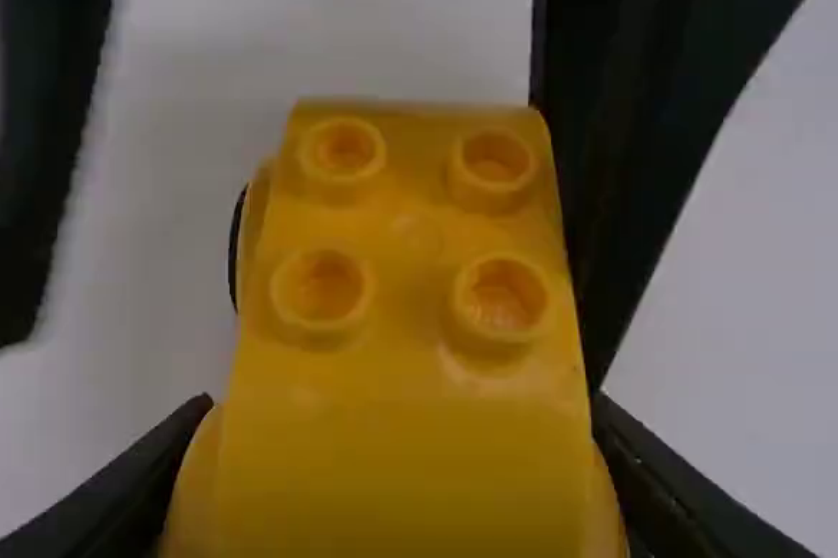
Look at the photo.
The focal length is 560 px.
> TCP to the yellow block assembly, side/vertical/depth components in millimetres? Return JSON. Use signs: + is right and up and forward.
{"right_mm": 1, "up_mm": 36, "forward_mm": -34}
